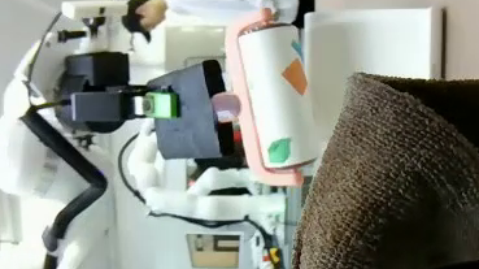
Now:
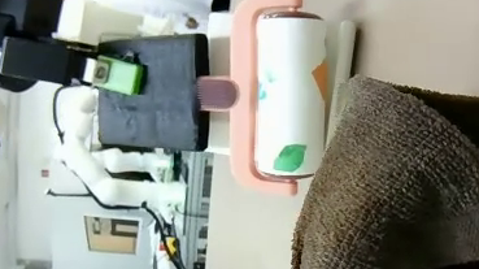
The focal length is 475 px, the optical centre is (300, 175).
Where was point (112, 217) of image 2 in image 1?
[213, 233]
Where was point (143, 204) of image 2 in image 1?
[246, 217]
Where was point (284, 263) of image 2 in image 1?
hidden
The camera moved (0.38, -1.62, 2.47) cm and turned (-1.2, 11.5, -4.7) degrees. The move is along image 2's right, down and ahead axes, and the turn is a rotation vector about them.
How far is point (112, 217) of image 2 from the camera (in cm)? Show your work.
Match in image 1: (213, 233)
Lens distortion: too large to triangulate
Depth ≈ 286.9 cm
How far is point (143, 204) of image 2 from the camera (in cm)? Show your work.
Match in image 1: (246, 217)
Lens distortion: too large to triangulate
Depth ≈ 204.7 cm
